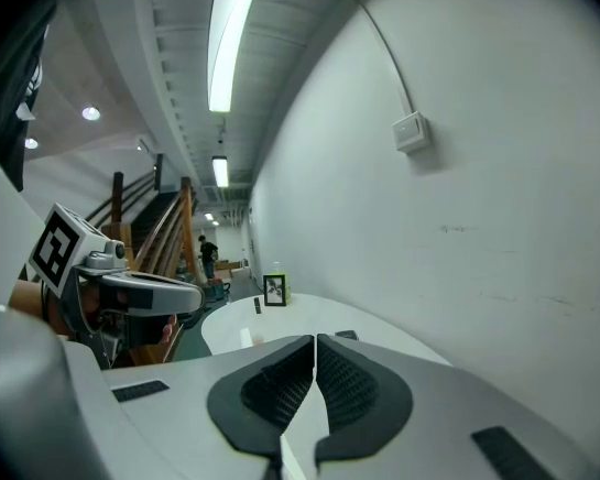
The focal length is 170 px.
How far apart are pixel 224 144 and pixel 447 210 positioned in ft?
9.569

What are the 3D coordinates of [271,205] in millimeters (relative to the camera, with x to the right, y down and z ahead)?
(-348, -421, 2029)

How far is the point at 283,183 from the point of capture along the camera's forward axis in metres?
1.519

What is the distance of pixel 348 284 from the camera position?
28.24 inches

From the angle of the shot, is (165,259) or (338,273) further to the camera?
(165,259)

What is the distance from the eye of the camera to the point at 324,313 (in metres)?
0.648

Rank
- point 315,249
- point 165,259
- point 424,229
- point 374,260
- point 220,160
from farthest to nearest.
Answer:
point 220,160, point 165,259, point 315,249, point 374,260, point 424,229

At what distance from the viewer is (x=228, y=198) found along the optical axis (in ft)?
13.561

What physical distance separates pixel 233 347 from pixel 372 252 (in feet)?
1.890

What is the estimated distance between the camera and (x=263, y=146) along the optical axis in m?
2.306

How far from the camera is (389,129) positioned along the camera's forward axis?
0.449 meters

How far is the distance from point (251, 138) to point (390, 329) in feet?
9.166

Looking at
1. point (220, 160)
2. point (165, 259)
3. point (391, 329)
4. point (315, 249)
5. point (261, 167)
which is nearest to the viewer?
point (391, 329)

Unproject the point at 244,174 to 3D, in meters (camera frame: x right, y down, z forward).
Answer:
(-1.224, -1.454, 3.586)

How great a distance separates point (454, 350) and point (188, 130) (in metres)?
2.981

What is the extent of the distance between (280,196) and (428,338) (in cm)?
158.1

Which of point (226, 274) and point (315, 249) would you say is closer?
point (315, 249)

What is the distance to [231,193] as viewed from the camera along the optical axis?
13.370 ft

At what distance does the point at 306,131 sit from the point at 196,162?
2.663 m

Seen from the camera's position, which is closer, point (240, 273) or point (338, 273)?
point (338, 273)

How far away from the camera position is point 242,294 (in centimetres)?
350.9

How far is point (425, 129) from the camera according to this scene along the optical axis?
1.048 ft

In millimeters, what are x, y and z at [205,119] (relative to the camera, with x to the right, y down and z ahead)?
(-1161, -1468, 1712)
